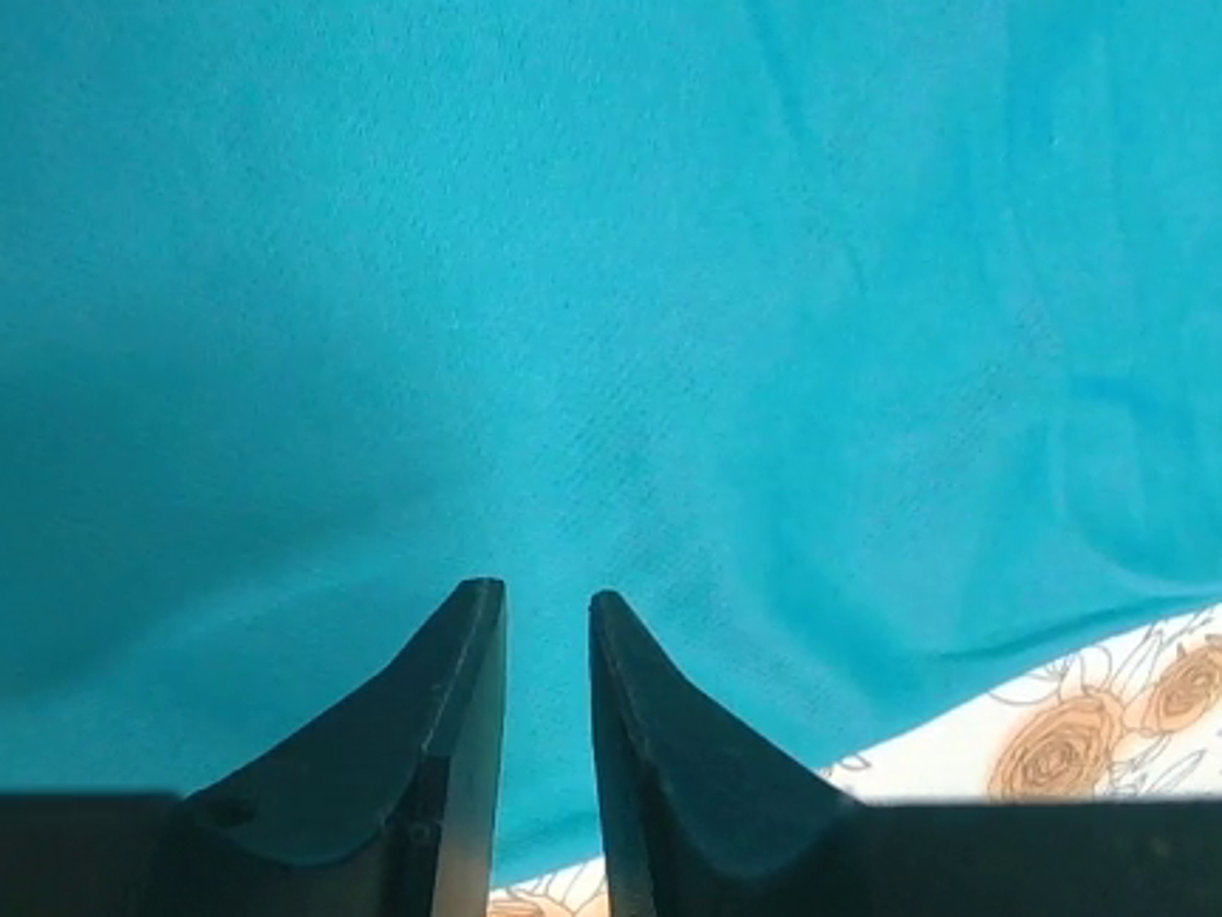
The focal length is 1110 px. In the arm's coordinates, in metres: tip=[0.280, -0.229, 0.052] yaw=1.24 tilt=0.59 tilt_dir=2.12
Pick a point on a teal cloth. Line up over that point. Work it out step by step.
Teal cloth: at (889, 233)
Going straight down, the gripper lands at: (461, 510)
Error right in the image: about 0.075 m
Error up in the image: about 0.038 m
Image right, in the arm's axes = (cos(yaw), sin(yaw)) = (cos(1.24), sin(1.24)) = (0.325, 0.946)
Image up, in the arm's axes = (-sin(yaw), cos(yaw)) = (-0.946, 0.325)
Move = error right * image right + error up * image up = 0.075 * (0.325, 0.946) + 0.038 * (-0.946, 0.325) = (-0.012, 0.083) m
New position = tip + move = (0.280, -0.229) + (-0.012, 0.083) = (0.268, -0.146) m
Distance to move = sqrt((-0.012)^2 + 0.083^2) = 0.084 m
Lined up to begin with (within 0.02 m)? 0.084 >= 0.02, so no
